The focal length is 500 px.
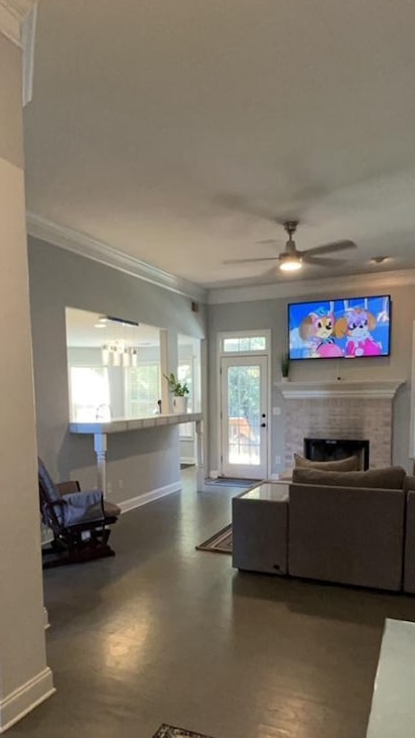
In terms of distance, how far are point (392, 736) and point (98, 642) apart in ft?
6.34

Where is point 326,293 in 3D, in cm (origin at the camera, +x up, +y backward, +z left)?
(99, -722, -166)

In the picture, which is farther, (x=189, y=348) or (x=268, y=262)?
(x=189, y=348)

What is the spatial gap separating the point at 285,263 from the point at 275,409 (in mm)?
3265

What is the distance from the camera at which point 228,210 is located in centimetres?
447

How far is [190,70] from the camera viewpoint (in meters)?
2.63

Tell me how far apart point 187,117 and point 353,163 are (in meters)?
1.25

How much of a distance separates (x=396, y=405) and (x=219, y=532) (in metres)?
3.27

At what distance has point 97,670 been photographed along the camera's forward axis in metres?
2.35

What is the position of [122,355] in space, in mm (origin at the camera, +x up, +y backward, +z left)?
(154, -7533, 1254)

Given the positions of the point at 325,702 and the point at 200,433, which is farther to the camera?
the point at 200,433

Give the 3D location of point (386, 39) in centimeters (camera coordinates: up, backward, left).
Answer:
(139, -243, -78)

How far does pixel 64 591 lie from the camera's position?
3391 millimetres

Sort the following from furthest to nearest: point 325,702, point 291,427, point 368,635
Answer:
point 291,427 → point 368,635 → point 325,702

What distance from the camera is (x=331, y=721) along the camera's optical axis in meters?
1.93

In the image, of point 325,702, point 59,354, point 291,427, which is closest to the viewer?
point 325,702

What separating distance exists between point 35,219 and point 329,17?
303 centimetres

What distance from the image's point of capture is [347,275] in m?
7.01

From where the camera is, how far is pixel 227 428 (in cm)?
784

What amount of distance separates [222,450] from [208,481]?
556 millimetres

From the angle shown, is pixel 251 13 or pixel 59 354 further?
pixel 59 354

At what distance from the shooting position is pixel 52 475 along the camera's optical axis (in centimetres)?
463

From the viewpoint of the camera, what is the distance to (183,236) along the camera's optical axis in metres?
5.22
